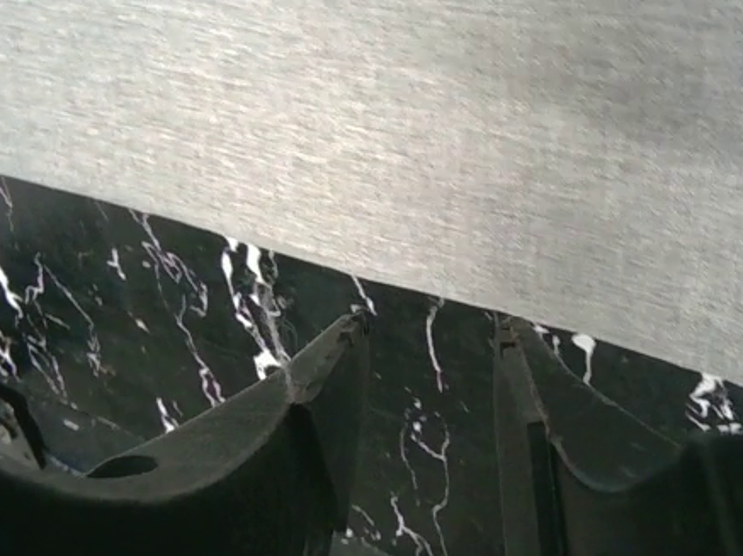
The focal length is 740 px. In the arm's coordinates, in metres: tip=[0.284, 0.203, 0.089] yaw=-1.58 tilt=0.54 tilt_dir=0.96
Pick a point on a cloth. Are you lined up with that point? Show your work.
Cloth: pixel (544, 72)
Where the gripper would land: (551, 175)
Error right in the image ≈ -0.004 m
Error up in the image ≈ 0.030 m
Image right, in the arm's axes = (cos(yaw), sin(yaw)) = (cos(-1.58), sin(-1.58)) = (-0.009, -1.000)
Image up, in the arm's axes = (-sin(yaw), cos(yaw)) = (1.000, -0.009)
Move = error right × image right + error up × image up = -0.004 × (-0.009, -1.000) + 0.030 × (1.000, -0.009) = (0.030, 0.004) m
Target = tip + move = (0.284, 0.203) + (0.030, 0.004) = (0.314, 0.207) m
Distance to move = √(0.030² + 0.004²) = 0.030 m
Lined up (within 0.02 m)? 0.030 ≥ 0.02, so no
